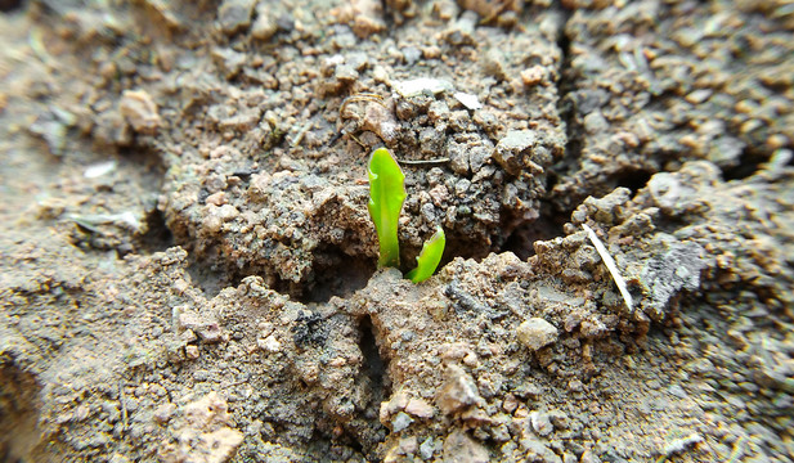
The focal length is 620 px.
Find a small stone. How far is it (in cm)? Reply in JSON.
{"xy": [457, 391], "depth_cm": 11.4}
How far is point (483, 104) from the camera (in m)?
0.148
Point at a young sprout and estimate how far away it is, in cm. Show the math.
Position in the image: (390, 216)
Opposite edges: (372, 152), (422, 281)
Size in pixels = sqrt((422 - 372)**2 + (281 - 152)**2) = 138 px
Physical size ~ 2.9 cm
Depth = focal length * physical size / size in pixels = 620 * 2.9 / 138 = 13.0 cm
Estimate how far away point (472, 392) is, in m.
0.114
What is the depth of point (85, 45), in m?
0.179
